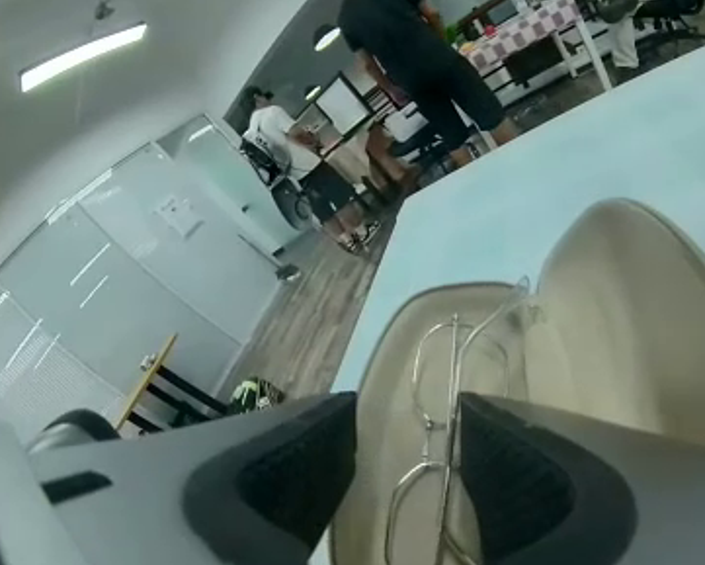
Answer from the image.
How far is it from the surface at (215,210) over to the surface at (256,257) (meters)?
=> Just about 0.724 m.
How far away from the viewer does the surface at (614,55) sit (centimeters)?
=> Roughly 109.0 cm.
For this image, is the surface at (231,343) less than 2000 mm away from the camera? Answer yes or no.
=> no
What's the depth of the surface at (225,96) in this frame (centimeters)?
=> The depth is 328.1 cm.
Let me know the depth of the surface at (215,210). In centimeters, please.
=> It's roughly 330.5 cm from the lens.
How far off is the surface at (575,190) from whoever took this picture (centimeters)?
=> About 17.8 cm from the camera.
